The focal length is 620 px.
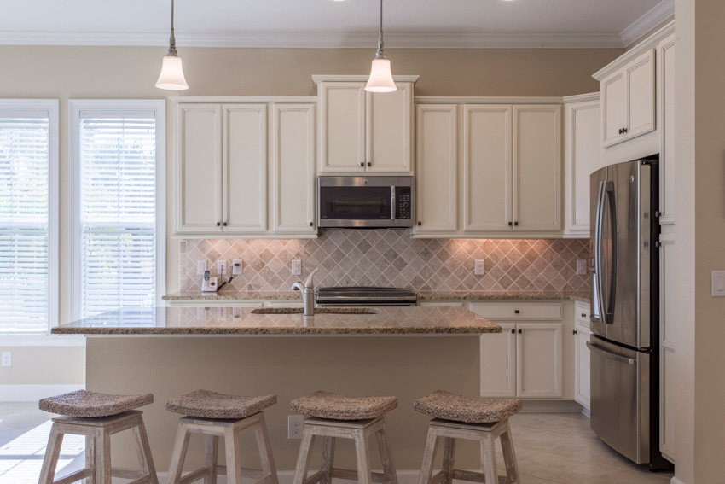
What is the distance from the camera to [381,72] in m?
2.93

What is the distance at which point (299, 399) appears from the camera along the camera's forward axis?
7.87 feet

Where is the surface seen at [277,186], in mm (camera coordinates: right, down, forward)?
(-646, -422, 4699)

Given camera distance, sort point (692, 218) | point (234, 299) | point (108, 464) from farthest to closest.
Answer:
1. point (234, 299)
2. point (692, 218)
3. point (108, 464)

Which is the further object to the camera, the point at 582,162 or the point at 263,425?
the point at 582,162

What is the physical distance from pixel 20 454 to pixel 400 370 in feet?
7.67

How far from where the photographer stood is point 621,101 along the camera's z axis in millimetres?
3691

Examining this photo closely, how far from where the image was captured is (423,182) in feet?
15.5

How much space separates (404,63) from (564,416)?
300cm

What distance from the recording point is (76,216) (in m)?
4.95

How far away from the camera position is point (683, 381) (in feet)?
9.54

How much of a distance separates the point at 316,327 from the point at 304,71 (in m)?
2.98

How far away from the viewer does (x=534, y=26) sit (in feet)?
15.7

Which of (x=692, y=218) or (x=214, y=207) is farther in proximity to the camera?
(x=214, y=207)

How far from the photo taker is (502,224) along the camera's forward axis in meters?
4.75

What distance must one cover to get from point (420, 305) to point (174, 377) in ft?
6.94

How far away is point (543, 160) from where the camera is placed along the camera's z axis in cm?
475

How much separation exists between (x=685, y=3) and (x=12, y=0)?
420 cm

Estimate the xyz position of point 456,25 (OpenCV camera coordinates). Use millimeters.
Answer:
(729, -1675, 4773)

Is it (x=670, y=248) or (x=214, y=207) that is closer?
(x=670, y=248)

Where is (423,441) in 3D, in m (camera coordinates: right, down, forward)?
(0.29, 0.94, 2.91)

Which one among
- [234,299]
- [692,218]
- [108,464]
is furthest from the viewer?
[234,299]

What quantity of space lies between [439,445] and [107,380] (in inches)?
62.6
